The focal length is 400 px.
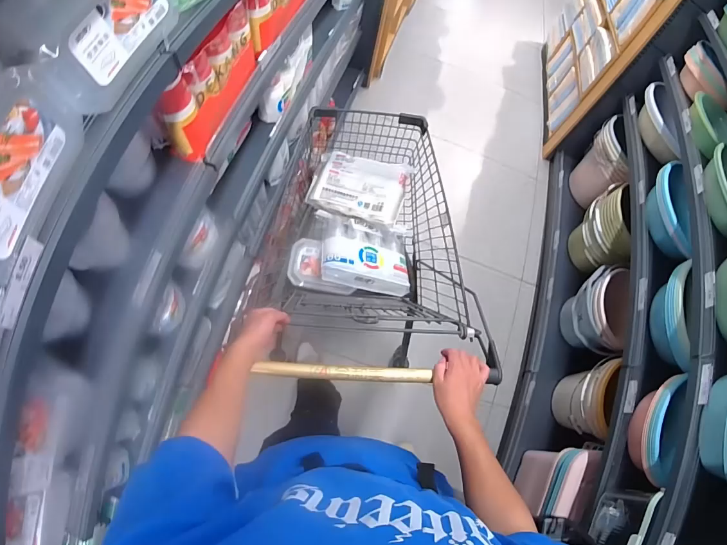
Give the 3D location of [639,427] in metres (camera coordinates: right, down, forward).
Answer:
(0.873, 0.482, 0.954)

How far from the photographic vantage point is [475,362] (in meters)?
0.725

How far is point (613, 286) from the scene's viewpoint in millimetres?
1372

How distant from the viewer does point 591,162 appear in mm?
1674

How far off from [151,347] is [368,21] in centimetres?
166.4

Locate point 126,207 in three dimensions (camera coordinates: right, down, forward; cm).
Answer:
(-44.3, -12.3, 64.0)

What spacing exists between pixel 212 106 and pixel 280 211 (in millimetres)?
751

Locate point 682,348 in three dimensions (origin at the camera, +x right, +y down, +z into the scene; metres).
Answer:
(0.949, 0.222, 0.878)

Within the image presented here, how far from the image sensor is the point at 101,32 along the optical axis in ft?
1.038

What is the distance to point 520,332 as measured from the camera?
1851mm

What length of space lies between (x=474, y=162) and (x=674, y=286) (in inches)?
50.99

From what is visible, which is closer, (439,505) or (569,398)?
(439,505)

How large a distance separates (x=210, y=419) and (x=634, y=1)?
2.170 m

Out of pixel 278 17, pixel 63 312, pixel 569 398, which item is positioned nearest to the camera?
pixel 63 312

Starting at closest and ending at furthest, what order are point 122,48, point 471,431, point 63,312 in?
point 122,48
point 63,312
point 471,431

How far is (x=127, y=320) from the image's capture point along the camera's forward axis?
2.284 ft

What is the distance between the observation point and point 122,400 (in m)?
0.740

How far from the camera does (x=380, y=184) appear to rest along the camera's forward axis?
128.1 cm

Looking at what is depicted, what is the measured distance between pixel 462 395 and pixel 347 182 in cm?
84.9

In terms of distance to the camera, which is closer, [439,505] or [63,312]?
[439,505]

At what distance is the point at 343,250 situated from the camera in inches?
45.60

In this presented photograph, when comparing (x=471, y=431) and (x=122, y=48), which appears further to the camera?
(x=471, y=431)

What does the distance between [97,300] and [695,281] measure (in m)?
1.506
